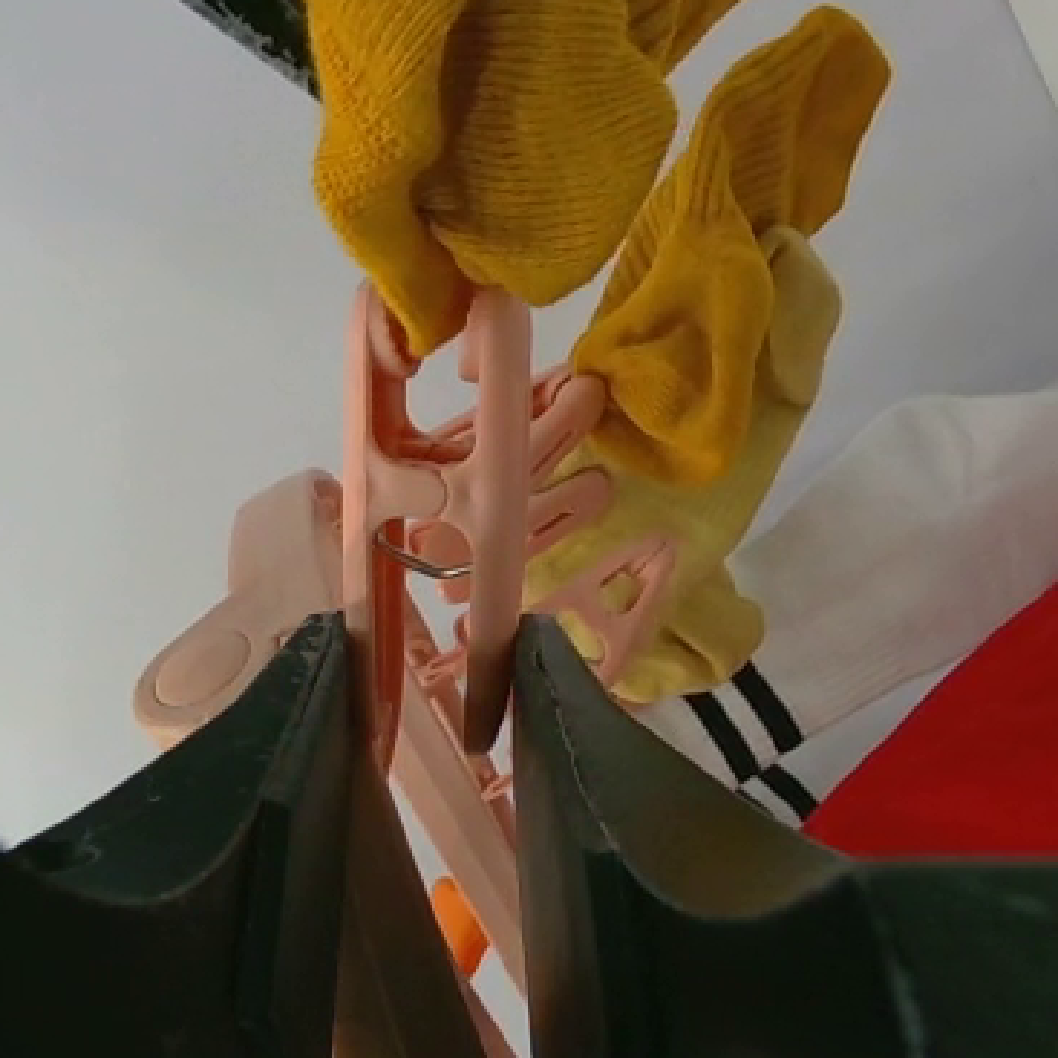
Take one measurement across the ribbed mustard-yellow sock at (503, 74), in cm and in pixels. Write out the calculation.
True size ≈ 2.7 cm
Endpoints: (320, 143), (625, 29)
Apparent size = √((625 - 320)² + (143 - 29)²) = 326 px
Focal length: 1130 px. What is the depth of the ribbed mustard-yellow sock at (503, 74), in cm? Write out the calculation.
Depth = focal length × true size / apparent size = 1130 × 2.7 / 326 = 9.4 cm
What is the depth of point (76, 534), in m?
0.504
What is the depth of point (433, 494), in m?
0.121
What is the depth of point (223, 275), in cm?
49.5
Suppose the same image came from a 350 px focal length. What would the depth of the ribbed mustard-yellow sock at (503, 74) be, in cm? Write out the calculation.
Depth = focal length × true size / apparent size = 350 × 2.7 / 326 = 2.9 cm
